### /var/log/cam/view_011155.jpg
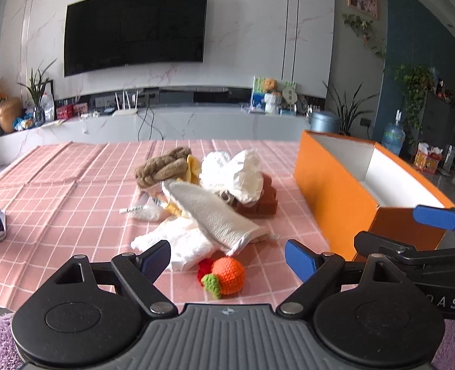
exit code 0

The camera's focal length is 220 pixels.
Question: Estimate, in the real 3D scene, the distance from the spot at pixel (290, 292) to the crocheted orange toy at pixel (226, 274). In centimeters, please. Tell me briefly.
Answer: About 9 centimeters, straight-line.

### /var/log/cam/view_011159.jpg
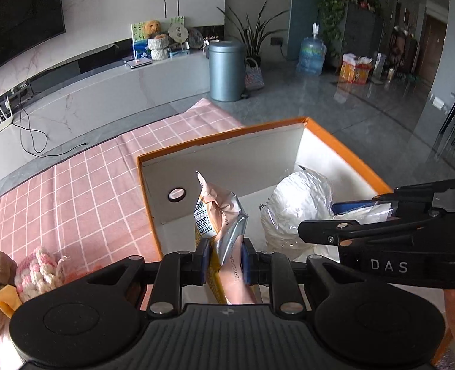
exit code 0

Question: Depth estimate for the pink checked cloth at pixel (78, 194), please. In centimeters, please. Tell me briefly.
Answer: Roughly 31 centimeters from the viewpoint.

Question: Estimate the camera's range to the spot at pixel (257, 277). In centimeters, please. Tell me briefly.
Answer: Estimated at 10 centimeters.

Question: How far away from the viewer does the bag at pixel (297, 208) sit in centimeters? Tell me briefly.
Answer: About 17 centimeters.

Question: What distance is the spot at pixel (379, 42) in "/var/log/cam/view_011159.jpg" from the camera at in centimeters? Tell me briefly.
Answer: I'd say 213 centimeters.

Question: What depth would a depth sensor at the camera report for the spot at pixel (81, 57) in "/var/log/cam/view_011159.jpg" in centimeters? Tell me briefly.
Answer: 106 centimeters or so.

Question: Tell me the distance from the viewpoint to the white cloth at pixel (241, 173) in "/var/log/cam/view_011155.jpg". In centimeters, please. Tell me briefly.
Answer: Roughly 31 centimeters.

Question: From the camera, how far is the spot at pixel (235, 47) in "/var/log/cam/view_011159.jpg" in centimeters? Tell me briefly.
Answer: 118 centimeters or so.

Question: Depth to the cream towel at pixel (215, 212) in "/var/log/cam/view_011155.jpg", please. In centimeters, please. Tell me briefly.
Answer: 27 centimeters.

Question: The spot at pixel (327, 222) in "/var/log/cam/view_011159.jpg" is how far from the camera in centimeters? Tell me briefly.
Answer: I'd say 13 centimeters.

